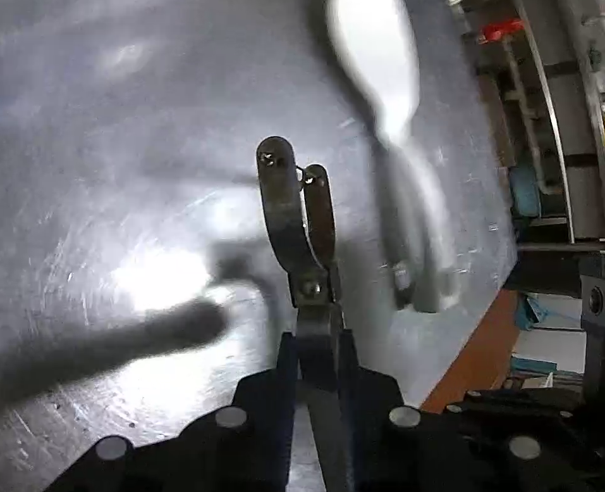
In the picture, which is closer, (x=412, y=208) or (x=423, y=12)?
(x=412, y=208)

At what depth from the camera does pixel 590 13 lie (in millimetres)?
1399

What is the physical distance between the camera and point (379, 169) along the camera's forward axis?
0.219m

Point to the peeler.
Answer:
(301,223)

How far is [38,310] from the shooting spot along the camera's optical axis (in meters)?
0.108

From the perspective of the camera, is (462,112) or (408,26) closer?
(408,26)

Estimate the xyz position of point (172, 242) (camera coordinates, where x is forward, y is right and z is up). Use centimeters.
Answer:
(13.9, -4.8, 0.1)

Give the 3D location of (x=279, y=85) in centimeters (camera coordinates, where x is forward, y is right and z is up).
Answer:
(17.3, -1.1, 7.6)

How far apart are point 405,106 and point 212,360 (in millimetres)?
185

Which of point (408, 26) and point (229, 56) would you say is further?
point (408, 26)

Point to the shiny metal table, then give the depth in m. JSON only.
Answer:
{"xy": [1, 159], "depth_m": 0.099}

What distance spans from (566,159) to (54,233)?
2.189 meters

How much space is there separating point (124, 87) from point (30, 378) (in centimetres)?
11.0

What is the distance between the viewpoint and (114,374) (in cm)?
12.3

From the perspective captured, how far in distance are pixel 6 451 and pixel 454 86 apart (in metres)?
0.373

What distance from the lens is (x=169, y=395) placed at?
0.136 m

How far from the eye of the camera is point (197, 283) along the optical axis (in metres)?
0.145

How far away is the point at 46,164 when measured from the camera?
4.31 inches

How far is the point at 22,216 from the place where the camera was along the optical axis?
0.343 ft
